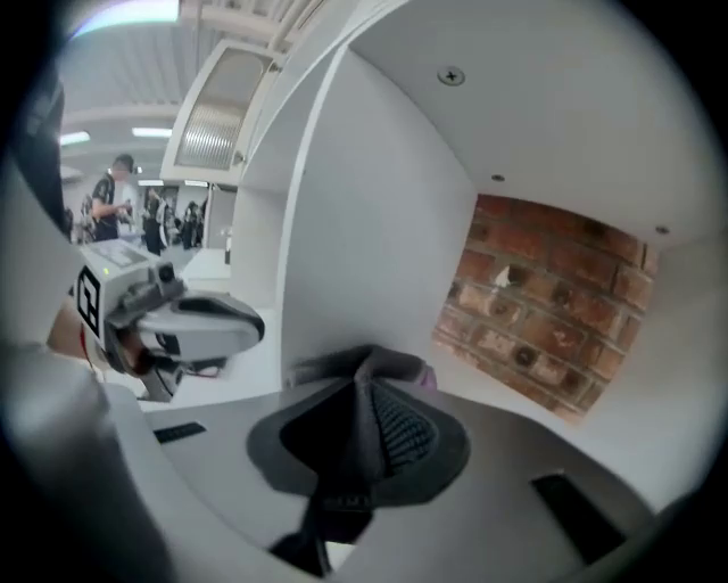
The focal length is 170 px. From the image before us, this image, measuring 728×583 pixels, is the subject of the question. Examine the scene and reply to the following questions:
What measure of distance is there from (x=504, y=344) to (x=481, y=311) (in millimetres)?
71

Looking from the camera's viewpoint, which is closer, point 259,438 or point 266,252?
point 259,438

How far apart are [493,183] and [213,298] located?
0.338 meters

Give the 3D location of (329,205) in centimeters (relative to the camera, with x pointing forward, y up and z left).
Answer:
(7.8, 4.2, 1.8)

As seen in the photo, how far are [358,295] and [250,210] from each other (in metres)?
0.695

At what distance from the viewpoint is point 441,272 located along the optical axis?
193mm

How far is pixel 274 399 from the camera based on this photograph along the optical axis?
0.071 metres

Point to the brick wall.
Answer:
[546, 302]

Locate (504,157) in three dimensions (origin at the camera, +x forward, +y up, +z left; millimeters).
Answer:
(101, 116, -119)

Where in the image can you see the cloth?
(355, 368)

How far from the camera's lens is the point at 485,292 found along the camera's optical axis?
0.878 ft

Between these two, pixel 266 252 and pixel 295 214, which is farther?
pixel 266 252

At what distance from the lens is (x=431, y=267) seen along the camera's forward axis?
0.170m

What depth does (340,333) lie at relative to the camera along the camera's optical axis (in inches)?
4.60

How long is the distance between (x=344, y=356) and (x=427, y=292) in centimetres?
11.2

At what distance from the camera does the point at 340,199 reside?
0.080 m

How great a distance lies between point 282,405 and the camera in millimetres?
65

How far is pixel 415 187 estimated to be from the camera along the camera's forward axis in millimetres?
111

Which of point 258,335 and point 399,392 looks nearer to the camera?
point 399,392
